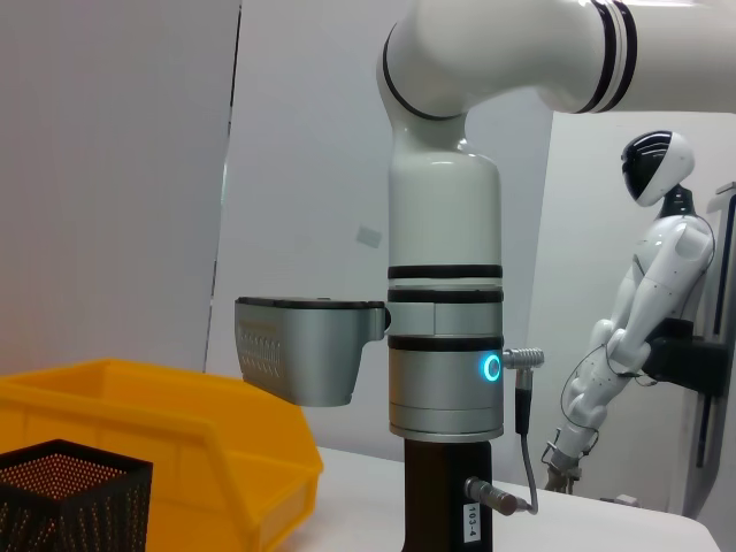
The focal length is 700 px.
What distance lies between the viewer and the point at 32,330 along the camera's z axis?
60.0 cm

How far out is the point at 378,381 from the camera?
2.841ft

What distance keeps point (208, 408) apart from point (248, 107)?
463mm

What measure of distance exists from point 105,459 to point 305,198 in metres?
0.53

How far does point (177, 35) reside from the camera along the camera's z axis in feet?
2.61

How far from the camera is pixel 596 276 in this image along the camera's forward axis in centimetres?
253.5

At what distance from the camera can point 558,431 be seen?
201.5 cm

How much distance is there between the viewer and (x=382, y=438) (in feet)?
2.84

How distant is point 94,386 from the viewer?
0.61 m

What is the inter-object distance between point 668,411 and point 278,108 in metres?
1.99

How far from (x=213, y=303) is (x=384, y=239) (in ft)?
0.78

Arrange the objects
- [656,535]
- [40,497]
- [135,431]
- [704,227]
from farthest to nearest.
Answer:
[704,227], [656,535], [135,431], [40,497]

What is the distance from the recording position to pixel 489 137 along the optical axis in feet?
2.80

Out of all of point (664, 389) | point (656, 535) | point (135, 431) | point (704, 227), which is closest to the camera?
point (135, 431)

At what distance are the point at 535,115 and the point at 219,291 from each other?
1.477ft

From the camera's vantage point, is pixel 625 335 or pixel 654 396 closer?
pixel 625 335

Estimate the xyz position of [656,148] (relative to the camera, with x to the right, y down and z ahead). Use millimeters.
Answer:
(828, -364, 1980)

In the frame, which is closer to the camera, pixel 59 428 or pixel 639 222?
pixel 59 428

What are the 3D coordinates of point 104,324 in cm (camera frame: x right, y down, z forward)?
(-25.2, 4.5, 69.5)

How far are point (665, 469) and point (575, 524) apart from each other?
1.94 meters

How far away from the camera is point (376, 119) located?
884 mm

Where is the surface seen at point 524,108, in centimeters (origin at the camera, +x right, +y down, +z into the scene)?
(19.8, -20.5, 84.8)

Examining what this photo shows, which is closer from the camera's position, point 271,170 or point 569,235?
point 271,170
